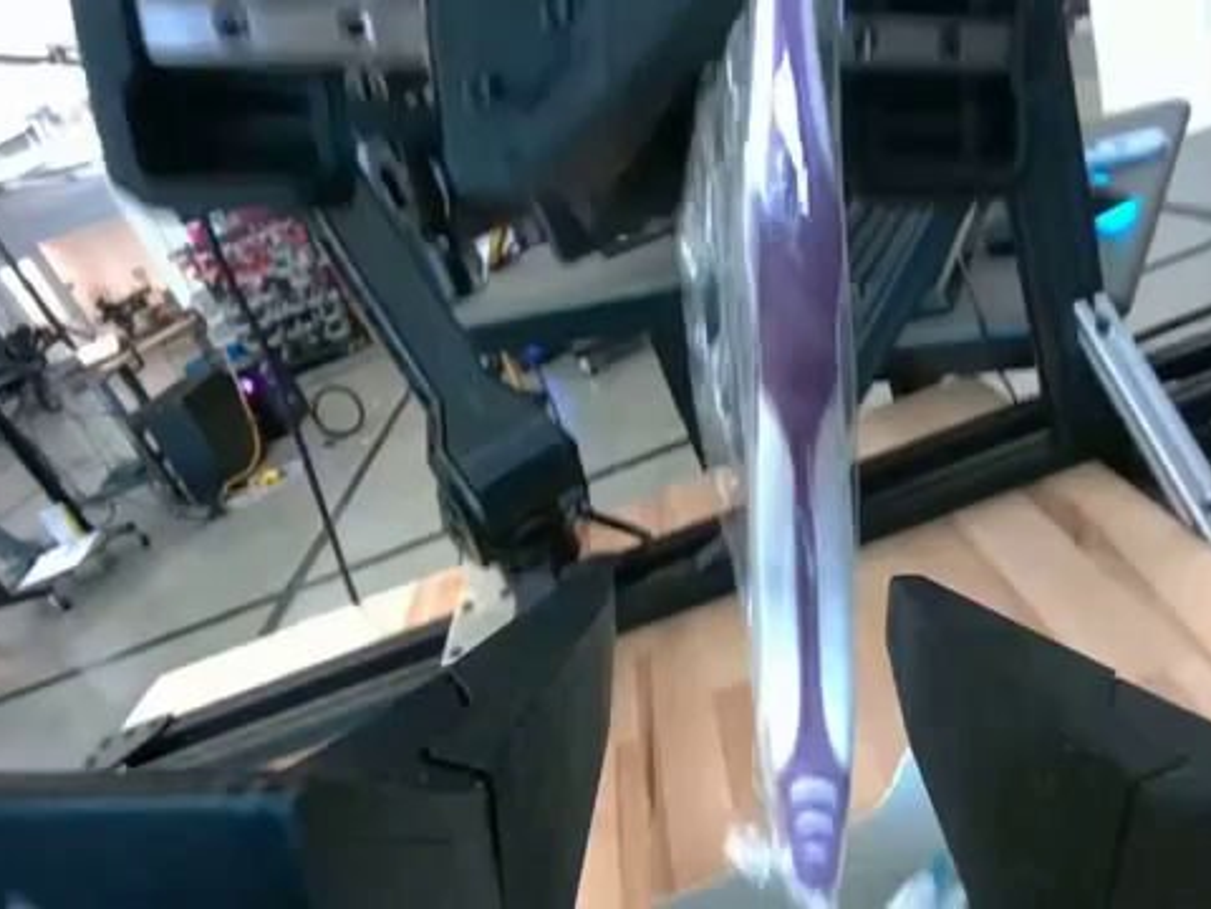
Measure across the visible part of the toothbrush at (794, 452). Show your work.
Physical span ≈ 1.4 cm
Opposite edges: (751, 453), (852, 452)
Span in the image = √((852 - 751)² + (453 - 452)²) = 101 px
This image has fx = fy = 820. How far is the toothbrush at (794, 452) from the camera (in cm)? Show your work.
Distance = focal length × physical span / span in the image = 820 × 1.4 / 101 = 11.4 cm
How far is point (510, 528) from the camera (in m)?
0.504
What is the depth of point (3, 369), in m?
3.433
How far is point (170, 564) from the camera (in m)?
3.554
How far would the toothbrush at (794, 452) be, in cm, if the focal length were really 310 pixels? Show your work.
Distance = focal length × physical span / span in the image = 310 × 1.4 / 101 = 4.3 cm
